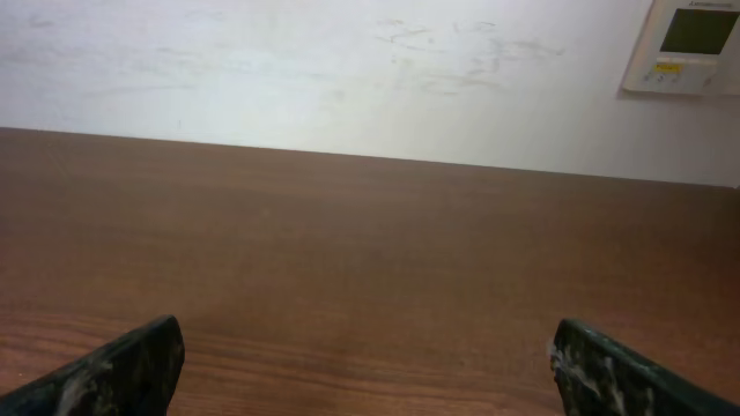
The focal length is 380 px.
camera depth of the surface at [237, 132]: 627mm
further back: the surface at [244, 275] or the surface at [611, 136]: the surface at [611, 136]
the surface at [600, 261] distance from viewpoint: 417mm
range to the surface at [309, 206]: 483mm
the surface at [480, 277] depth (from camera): 381mm
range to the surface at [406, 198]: 517mm
